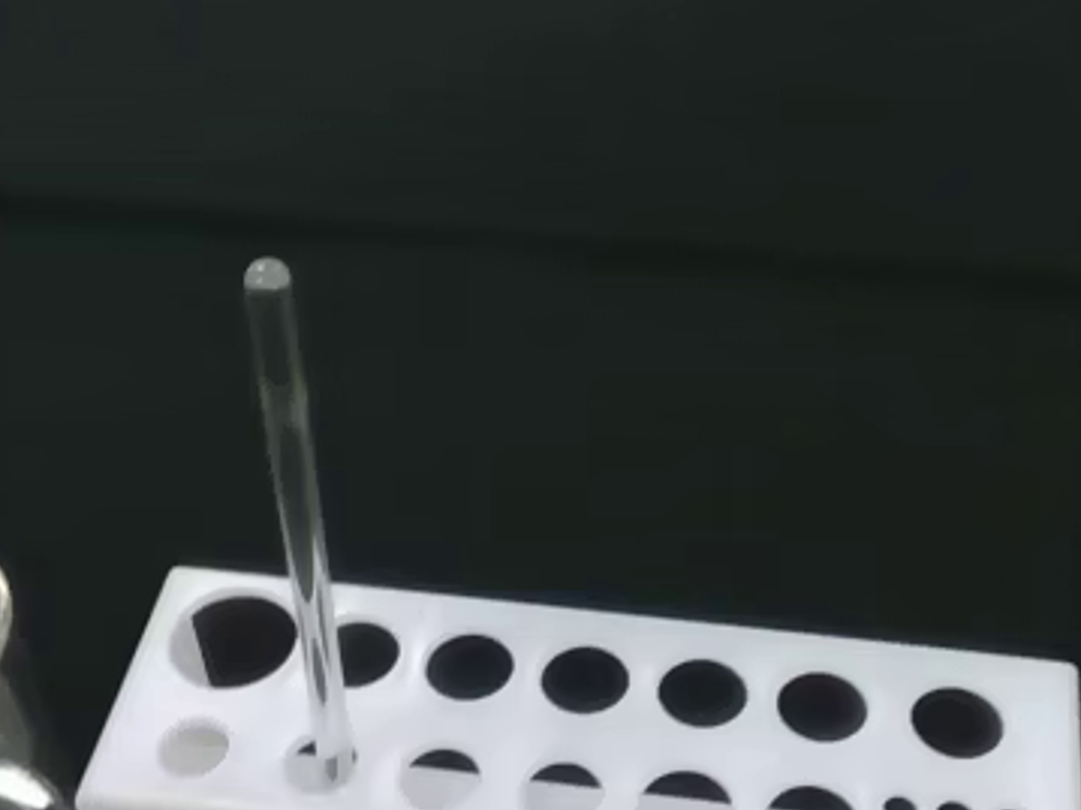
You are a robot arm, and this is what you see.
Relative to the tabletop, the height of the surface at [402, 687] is 8.9 cm.
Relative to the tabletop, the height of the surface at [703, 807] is 8.6 cm.
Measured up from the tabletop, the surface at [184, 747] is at 8.1 cm.
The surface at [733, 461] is 0.0 cm above the tabletop.
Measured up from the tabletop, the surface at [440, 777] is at 8.0 cm.
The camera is 44.7 cm above the tabletop.
